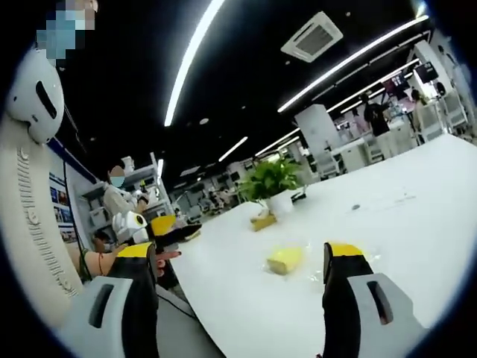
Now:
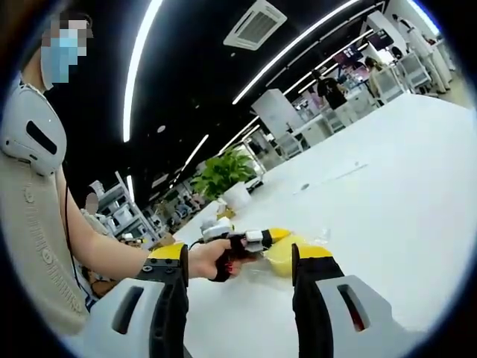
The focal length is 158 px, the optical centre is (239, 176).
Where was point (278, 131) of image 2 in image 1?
[316, 147]
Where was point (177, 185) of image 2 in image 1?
[205, 179]
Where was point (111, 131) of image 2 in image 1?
[153, 114]
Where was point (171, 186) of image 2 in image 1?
[199, 178]
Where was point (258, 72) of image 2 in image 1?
[307, 85]
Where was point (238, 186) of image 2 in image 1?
[285, 194]
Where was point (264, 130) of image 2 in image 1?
[302, 144]
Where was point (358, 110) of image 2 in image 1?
[399, 141]
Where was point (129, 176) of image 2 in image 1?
[161, 160]
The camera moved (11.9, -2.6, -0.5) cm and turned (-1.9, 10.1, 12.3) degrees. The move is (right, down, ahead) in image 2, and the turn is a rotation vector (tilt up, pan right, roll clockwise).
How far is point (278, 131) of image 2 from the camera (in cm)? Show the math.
In image 1: (316, 147)
Lens distortion: too large to triangulate
Depth by eye ≈ 519.8 cm
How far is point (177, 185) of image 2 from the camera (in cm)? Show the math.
In image 1: (205, 179)
Lens distortion: small
With the camera's turn undone = (205, 179) rotated by (1.9, -10.1, -12.3) degrees = (176, 184)
Shift in x = 176 - 177 = -1 px, too small to triangulate
Depth by eye ≈ 533.6 cm
